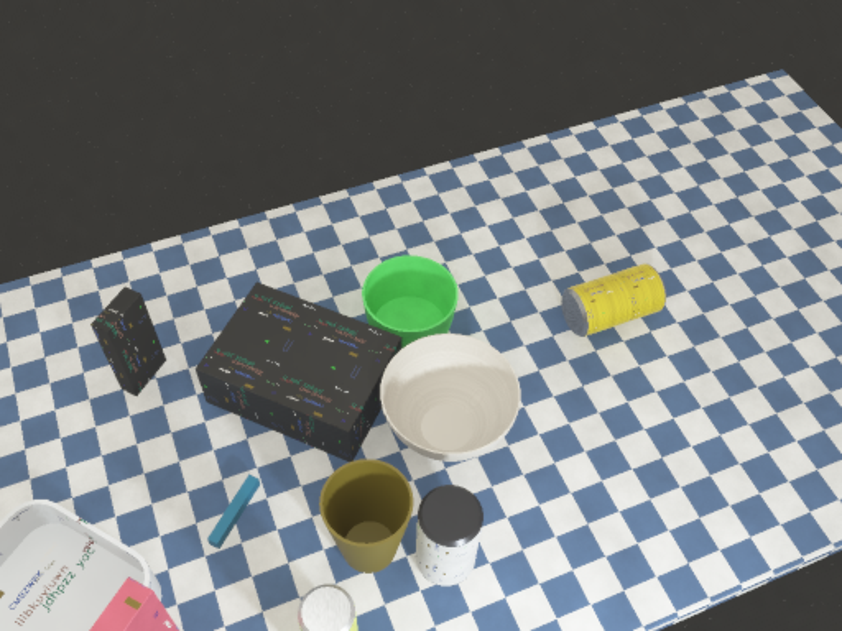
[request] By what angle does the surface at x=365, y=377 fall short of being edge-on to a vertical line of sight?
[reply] 89 degrees
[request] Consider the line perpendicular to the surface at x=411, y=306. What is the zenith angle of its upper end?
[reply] 1 degree
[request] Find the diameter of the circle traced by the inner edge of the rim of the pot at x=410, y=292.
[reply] 0.114 metres
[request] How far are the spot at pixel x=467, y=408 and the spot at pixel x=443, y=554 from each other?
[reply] 0.239 metres
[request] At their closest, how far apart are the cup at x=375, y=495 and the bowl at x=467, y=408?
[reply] 0.052 metres
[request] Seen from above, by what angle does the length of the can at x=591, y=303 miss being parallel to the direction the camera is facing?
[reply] 66 degrees
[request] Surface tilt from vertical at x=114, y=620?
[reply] 90 degrees
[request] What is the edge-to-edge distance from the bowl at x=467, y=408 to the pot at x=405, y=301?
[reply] 0.019 metres
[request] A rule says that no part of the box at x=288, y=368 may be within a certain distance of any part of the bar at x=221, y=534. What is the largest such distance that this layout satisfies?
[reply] 0.068 metres
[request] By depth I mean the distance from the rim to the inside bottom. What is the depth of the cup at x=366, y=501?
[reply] 0.117 metres
